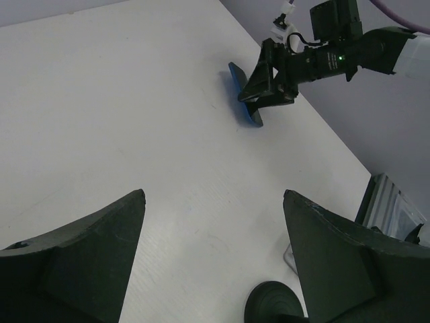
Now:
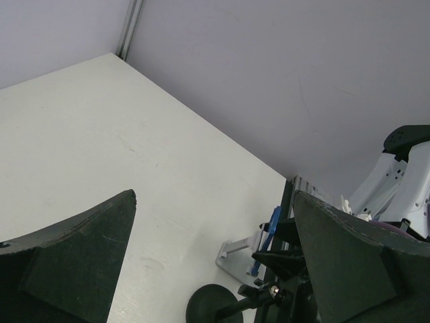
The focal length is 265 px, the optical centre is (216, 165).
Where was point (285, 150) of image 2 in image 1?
[379, 141]
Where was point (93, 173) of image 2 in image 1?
[170, 127]
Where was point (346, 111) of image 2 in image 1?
out of view
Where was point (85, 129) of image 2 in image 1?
[168, 72]
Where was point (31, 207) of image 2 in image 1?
[104, 153]
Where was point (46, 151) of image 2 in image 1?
[125, 91]
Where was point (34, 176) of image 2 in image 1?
[111, 118]
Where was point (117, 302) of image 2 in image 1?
[178, 279]
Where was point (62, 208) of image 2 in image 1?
[135, 160]
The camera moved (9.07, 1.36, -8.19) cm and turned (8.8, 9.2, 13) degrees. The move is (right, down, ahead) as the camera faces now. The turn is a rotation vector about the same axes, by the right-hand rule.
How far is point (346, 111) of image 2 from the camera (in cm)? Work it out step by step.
In image 1: out of view, so can't triangulate
Estimated depth ≈ 75.2 cm
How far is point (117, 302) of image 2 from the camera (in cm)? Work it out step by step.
In image 1: (178, 279)
Lens distortion: small
Corrected for the turn = (178, 279) rotated by (-8.8, -9.2, -13) degrees = (163, 347)
Parallax in x = 163 − 117 = 46 px
Pixels from centre = 163 − 216 = -53 px
Depth = (focal length × move right − pixels from centre × move ahead) / parallax = (265 × 9.07 − (-53) × (-8.19)) / 46 = (2403.55 − 434.07) / 46 = 1969.48 / 46 = 42.8 cm
